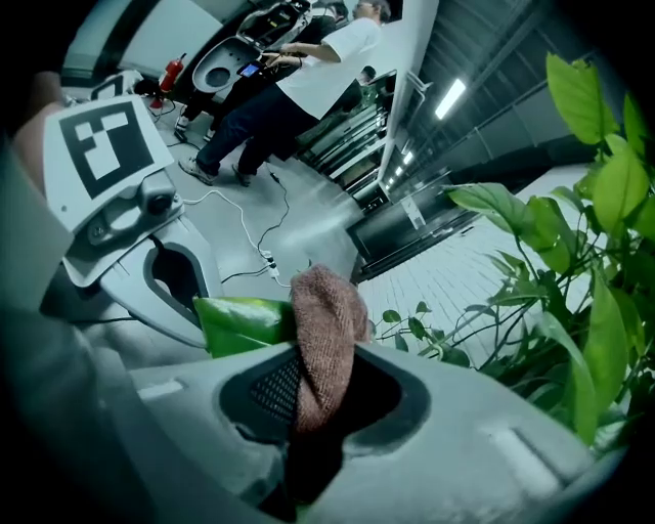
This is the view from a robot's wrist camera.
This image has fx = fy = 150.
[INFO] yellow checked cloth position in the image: Yellow checked cloth not visible
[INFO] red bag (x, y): No red bag in this image
